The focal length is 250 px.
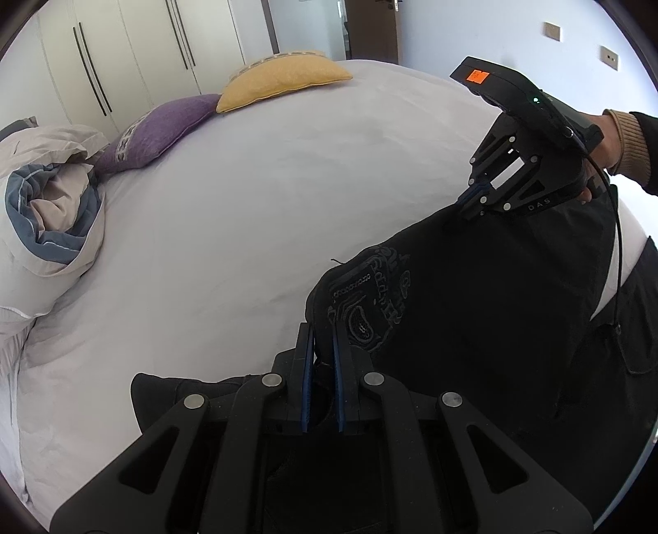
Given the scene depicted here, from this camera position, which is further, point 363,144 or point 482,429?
point 363,144

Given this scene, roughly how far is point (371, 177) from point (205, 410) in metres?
0.334

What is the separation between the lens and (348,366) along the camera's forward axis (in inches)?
3.66

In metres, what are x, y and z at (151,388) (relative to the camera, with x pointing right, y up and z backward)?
(-0.122, -0.082, -0.133)

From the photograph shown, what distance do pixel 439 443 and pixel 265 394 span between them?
5.8 centimetres

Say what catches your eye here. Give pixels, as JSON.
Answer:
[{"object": "bed", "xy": [247, 197]}, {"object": "pants", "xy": [473, 312]}]

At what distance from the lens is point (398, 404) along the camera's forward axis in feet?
0.220

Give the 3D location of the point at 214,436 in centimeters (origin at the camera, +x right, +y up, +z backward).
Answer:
(-3.5, -5.3, -6.4)

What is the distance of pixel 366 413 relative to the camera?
0.069 m

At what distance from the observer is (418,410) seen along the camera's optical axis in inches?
2.76

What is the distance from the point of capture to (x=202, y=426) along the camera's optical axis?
0.059 m

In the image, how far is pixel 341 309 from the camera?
14.2cm

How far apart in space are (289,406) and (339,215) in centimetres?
25.2

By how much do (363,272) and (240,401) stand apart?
0.343 feet

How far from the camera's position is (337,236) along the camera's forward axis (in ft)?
0.915

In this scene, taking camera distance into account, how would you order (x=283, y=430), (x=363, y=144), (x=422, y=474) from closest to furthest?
(x=422, y=474) → (x=283, y=430) → (x=363, y=144)

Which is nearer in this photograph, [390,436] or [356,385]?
[390,436]

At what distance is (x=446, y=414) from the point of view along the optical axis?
0.062 metres
